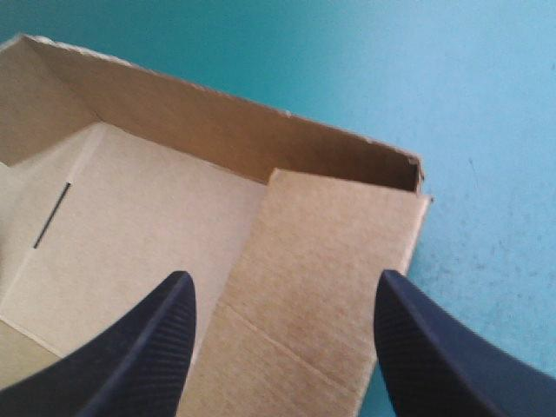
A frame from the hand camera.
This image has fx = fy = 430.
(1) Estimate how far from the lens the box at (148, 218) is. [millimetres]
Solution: 341 millimetres.
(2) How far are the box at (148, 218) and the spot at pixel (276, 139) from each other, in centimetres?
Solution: 14.4 centimetres.
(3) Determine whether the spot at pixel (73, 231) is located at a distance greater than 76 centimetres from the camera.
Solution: No.
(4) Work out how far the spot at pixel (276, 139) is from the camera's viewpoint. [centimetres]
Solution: 25.5 centimetres.
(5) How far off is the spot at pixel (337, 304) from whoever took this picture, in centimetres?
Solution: 19.0 centimetres.
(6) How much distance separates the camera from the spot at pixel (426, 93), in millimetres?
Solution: 319 millimetres.
